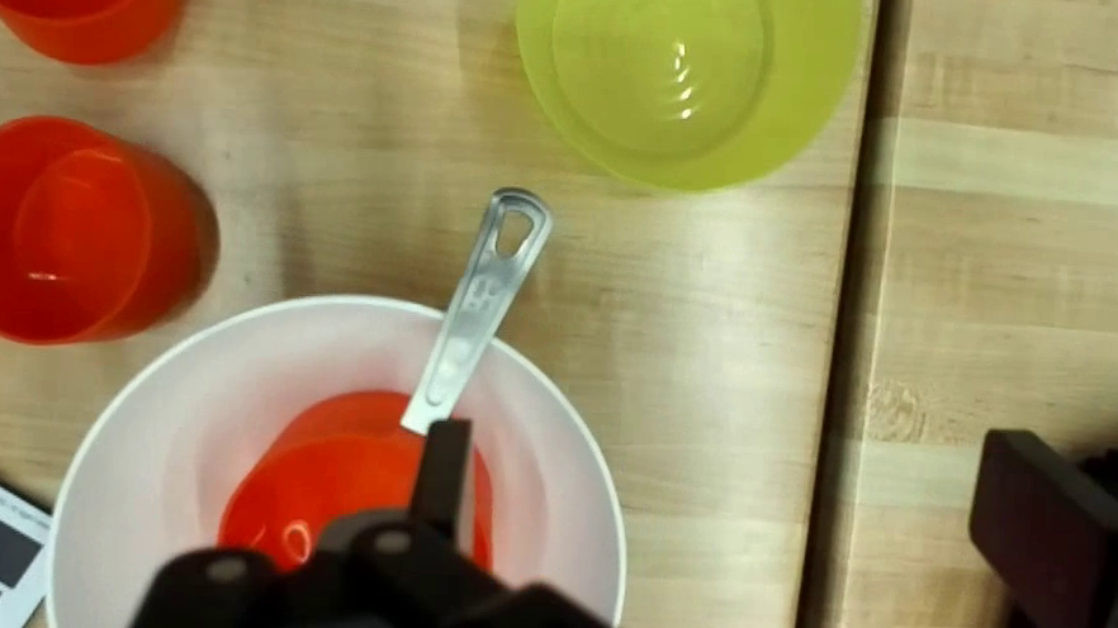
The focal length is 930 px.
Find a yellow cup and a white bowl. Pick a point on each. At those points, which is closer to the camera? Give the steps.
Yellow cup: at (687, 12), depth ≈ 35.5 cm
White bowl: at (185, 429), depth ≈ 30.5 cm
Comparison: 30.5 < 35.5
Answer: white bowl
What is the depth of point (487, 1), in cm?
34.5
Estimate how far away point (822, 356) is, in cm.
37.8
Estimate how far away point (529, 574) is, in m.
0.332
